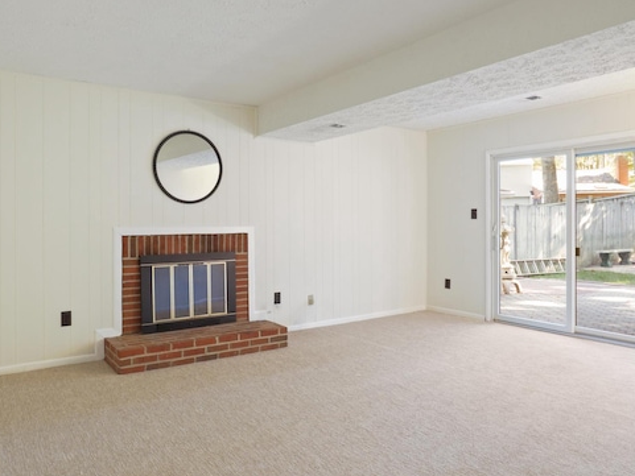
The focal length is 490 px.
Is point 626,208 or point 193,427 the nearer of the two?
point 193,427

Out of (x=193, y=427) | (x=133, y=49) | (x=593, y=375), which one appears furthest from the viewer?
(x=593, y=375)

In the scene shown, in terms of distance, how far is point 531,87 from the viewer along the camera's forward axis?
11.1 ft

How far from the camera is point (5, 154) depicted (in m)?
3.59

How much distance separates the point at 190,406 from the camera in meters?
3.02

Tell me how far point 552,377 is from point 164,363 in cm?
297

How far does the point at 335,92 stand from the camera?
391cm

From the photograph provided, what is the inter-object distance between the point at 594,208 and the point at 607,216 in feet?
0.47

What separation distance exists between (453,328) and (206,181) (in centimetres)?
305

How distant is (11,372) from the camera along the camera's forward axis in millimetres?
3601

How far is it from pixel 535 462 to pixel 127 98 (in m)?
3.96

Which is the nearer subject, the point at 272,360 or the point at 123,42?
the point at 123,42

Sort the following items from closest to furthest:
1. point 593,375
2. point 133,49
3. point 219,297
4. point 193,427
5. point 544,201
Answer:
point 193,427
point 133,49
point 593,375
point 219,297
point 544,201

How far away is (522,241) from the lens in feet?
18.9

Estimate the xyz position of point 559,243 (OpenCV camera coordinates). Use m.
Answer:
(2.52, 0.06, 5.26)

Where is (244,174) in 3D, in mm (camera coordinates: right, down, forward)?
(-739, -641, 4873)

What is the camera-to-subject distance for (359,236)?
5.84 metres

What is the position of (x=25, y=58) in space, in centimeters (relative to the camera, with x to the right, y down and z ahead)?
(-208, -128, 334)

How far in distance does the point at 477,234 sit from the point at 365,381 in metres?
3.01

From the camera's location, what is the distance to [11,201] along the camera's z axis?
3.62 meters

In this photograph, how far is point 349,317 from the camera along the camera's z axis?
5709 millimetres

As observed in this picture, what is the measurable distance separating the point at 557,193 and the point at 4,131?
5.23m

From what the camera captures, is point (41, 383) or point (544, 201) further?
point (544, 201)
